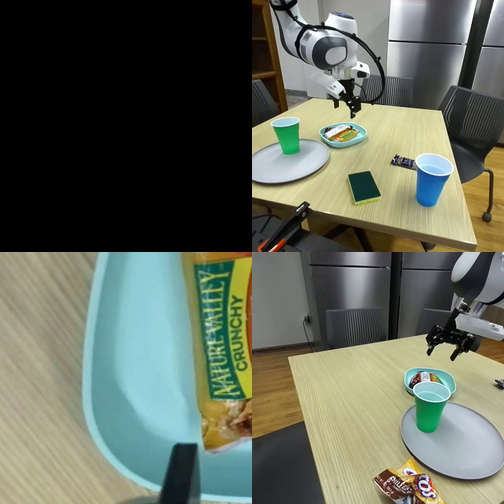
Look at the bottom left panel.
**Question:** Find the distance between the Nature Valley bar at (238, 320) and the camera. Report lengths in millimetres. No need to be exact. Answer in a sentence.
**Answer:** From the viewpoint of this photo, the Nature Valley bar at (238, 320) is 226 mm away.

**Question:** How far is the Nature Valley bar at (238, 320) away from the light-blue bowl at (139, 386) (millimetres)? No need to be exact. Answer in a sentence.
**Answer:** Measured point to point, the Nature Valley bar at (238, 320) and the light-blue bowl at (139, 386) are 66 mm apart.

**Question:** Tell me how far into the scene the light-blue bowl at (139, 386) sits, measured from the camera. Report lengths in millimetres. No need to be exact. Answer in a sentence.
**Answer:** The light-blue bowl at (139, 386) appears at a camera distance of 270 mm.

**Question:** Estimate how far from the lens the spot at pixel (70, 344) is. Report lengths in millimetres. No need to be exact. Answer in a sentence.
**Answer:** The spot at pixel (70, 344) has a depth from the camera of 261 mm.

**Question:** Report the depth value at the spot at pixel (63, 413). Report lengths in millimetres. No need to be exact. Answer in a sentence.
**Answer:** The camera's distance to the spot at pixel (63, 413) comes out to 279 mm.

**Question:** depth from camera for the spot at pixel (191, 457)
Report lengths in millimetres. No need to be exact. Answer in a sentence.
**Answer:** The spot at pixel (191, 457) sits 143 mm from the camera.

